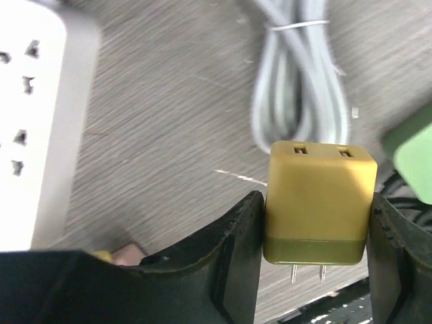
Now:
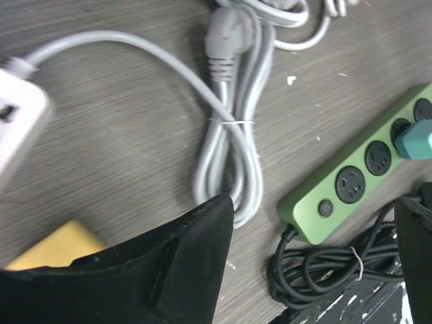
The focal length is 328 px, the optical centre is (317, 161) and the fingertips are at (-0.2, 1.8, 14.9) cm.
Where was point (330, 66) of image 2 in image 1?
out of view
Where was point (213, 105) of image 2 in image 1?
[260, 5]
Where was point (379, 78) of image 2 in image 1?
out of view
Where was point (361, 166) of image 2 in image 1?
out of view
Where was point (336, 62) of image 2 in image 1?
out of view
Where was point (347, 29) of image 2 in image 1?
out of view
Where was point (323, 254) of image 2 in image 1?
out of view
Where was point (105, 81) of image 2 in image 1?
out of view
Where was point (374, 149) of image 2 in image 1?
out of view
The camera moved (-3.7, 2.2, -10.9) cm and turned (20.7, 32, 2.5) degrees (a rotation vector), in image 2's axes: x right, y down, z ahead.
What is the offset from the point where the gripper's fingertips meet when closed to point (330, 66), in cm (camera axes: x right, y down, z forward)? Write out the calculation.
In image 1: out of view, so can't triangulate
Depth by eye ~ 33.9 cm
Right of the camera = (x - centre x) * depth / focal length = (330 - 317) * 33.9 / 328 = 1.3 cm
Down from the camera = (y - centre y) * depth / focal length = (66 - 161) * 33.9 / 328 = -9.8 cm
Offset = (right, down, depth) - fingertips = (1.3, -9.8, 33.9) - (-0.2, 1.8, 14.9) = (1.5, -11.6, 19.0) cm
Between the fingers? no
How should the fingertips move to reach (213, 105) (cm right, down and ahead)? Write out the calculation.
In image 1: (260, 5)
Lens distortion: small
Corrected for the turn = (260, 5) rotated by (-20.7, -32, -2.5) degrees = (38, 119)
Parallax in x = 38 - 213 = -175 px
Pixels from centre = 38 - 317 = -279 px
Depth = (focal length * move right - pixels from centre * move ahead) / parallax = (328 * (-3.7) - (-279) * (-10.9)) / (-175) = (-1213.6 - 3041.1) / (-175) = -4254.7 / (-175) = 24.3 cm
Right of the camera = (x - centre x) * depth / focal length = (213 - 317) * 24.3 / 328 = -7.7 cm
Down from the camera = (y - centre y) * depth / focal length = (105 - 161) * 24.3 / 328 = -4.1 cm
Offset = (right, down, depth) - fingertips = (-7.7, -4.1, 24.3) - (-0.2, 1.8, 14.9) = (-7.5, -5.9, 9.4) cm
Between the fingers? no
